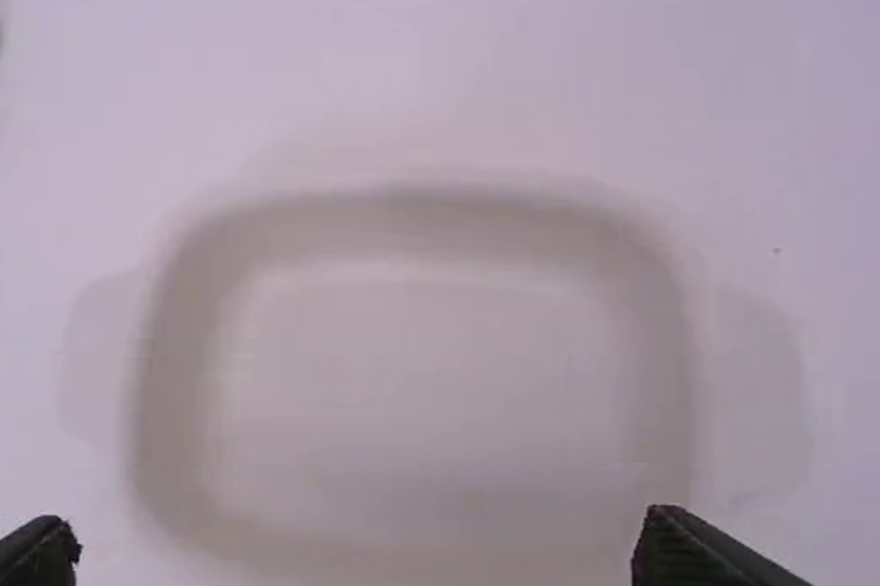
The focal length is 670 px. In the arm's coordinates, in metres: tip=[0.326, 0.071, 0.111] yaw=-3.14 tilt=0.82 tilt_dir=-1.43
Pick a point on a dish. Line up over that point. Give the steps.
Dish: pixel (404, 385)
Spot straight below the gripper: (421, 552)
Gap right in the picture ≈ -0.005 m
Gap up in the picture ≈ 0.059 m
Picture right, in the arm's axes = (cos(yaw), sin(yaw)) = (cos(-3.14), sin(-3.14)) = (-1.000, -0.002)
Picture up, in the arm's axes = (-sin(yaw), cos(yaw)) = (0.002, -1.000)
Move = gap right × picture right + gap up × picture up = -0.005 × (-1.000, -0.002) + 0.059 × (0.002, -1.000) = (0.005, -0.059) m
Target = tip + move = (0.326, 0.071) + (0.005, -0.059) = (0.331, 0.012) m
Distance to move = √(0.005² + (-0.059)²) = 0.059 m
Lined up before the move (within 0.02 m)? 0.059 ≥ 0.02, so no
